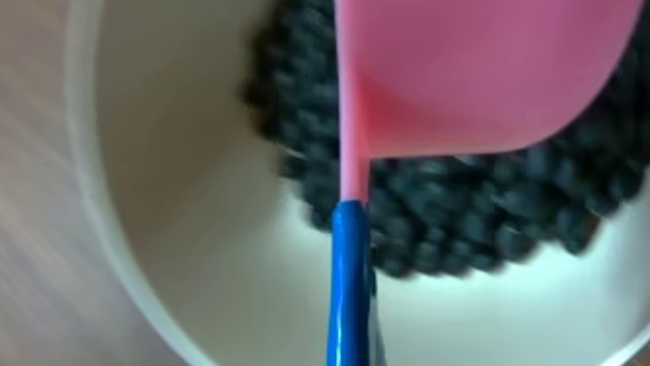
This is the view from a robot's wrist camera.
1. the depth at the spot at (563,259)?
Approximately 17.4 centimeters.
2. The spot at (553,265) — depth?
Maybe 17.6 centimeters.
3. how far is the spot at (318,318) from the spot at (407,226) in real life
Around 3.9 centimeters, point to point.
